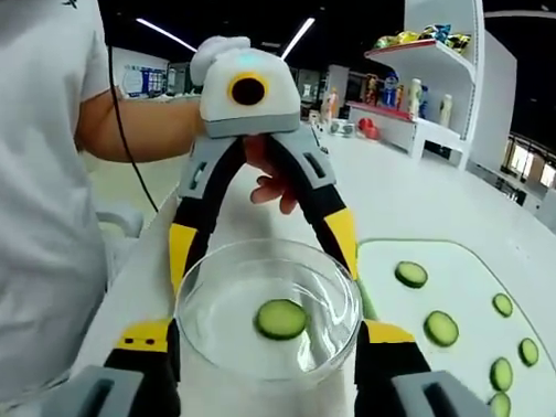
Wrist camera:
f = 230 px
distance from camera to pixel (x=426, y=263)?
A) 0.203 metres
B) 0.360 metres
A) 0.203 metres
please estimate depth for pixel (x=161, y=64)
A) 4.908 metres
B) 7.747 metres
A) 4.908 metres
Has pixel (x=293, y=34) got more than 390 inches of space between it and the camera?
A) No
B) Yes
A) No
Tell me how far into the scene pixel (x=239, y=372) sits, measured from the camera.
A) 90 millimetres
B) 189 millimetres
A) 90 millimetres
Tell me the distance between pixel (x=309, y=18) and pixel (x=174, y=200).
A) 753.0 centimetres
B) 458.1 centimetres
B) 458.1 centimetres
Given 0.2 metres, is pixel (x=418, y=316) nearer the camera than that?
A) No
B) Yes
B) Yes
